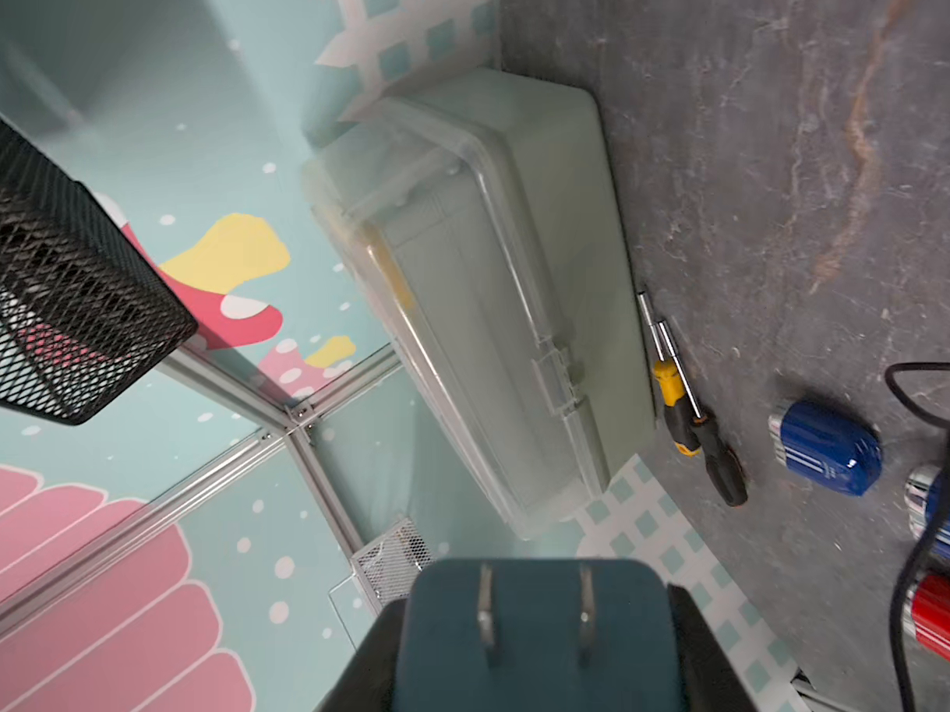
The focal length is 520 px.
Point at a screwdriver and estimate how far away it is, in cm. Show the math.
Pixel: (722, 463)
Endpoints: (660, 321), (739, 505)
Size in pixels = √((739 - 660)² + (505 - 321)²) = 200 px
Physical size ≈ 19.3 cm
Depth = focal length · physical size / size in pixels = 520 · 19.3 / 200 = 50.2 cm
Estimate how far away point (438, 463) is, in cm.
85.4
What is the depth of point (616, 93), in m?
0.389
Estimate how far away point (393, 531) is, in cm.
66.5
